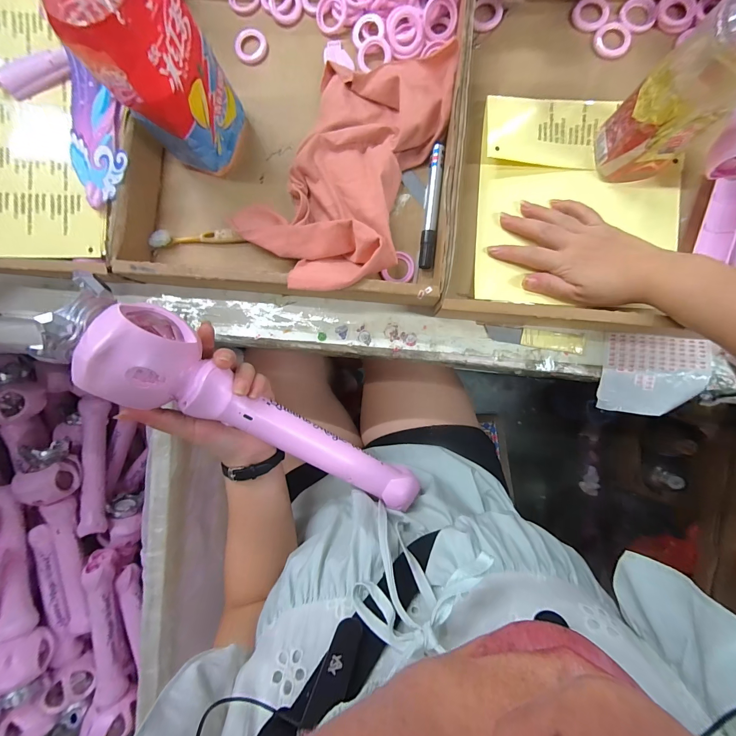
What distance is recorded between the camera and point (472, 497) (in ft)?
1.339

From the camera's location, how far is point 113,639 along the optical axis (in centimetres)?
60.9

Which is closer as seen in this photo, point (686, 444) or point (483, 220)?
point (483, 220)

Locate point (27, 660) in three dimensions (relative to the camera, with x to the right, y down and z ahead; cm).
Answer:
(-55.7, 47.9, 54.3)

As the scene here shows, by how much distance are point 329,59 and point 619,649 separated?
0.569m

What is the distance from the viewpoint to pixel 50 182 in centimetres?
36.1

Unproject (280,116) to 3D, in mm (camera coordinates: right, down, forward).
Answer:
(-102, -294, 389)

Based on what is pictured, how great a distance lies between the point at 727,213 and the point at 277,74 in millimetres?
515

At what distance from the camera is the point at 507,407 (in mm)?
1075

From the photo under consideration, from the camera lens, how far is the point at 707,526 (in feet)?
2.144

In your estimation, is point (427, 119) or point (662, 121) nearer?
point (662, 121)

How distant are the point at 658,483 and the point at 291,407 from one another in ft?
2.958

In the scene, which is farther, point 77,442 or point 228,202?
point 77,442

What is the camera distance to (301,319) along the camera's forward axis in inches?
15.34

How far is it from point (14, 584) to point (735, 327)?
101.9 centimetres

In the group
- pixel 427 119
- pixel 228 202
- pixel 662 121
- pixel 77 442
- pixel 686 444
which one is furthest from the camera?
pixel 686 444

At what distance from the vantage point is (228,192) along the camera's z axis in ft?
1.266

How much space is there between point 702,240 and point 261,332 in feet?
1.587

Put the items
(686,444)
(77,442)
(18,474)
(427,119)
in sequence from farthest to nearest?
1. (686,444)
2. (77,442)
3. (18,474)
4. (427,119)

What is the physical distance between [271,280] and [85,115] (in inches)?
10.97

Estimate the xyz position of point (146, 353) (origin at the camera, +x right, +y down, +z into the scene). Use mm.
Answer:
(-168, -11, 251)

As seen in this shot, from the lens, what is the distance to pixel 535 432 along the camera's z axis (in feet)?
3.471

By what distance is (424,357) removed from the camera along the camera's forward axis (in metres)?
0.382
